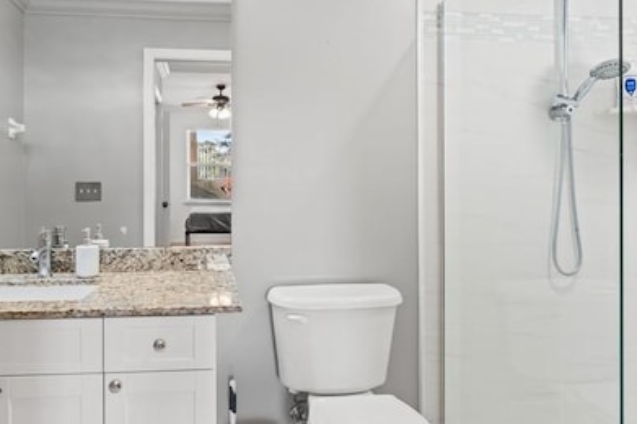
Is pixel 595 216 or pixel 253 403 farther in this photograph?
pixel 253 403

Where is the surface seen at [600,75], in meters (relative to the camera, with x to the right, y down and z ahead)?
(0.67, -0.33, 1.39)

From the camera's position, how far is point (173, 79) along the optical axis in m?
1.96

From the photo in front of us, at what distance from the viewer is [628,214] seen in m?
2.30

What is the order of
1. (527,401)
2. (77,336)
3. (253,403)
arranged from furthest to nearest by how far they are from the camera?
(253,403)
(527,401)
(77,336)

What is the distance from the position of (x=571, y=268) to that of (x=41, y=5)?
6.23 feet

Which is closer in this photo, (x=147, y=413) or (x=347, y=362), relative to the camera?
(x=147, y=413)

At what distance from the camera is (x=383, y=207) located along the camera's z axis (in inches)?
83.5

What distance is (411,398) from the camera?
7.22 ft

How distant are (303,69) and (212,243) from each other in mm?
736

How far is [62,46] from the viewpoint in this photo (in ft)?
6.12

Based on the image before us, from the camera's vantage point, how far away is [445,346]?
7.20 feet

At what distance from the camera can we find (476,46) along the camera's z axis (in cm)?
193

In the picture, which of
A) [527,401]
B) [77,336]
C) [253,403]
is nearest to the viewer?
[77,336]

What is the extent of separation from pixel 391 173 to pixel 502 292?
0.58 m

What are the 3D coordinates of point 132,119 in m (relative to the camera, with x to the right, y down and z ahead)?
(-0.69, -0.34, 1.94)

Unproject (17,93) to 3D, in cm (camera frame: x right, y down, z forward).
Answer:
(-109, -43, 183)

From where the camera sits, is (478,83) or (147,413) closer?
(147,413)

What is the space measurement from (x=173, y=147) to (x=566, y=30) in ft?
4.26

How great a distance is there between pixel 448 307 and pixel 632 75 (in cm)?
108

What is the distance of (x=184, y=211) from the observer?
199 cm

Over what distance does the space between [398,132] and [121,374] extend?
131cm

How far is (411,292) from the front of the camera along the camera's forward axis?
2.17 metres
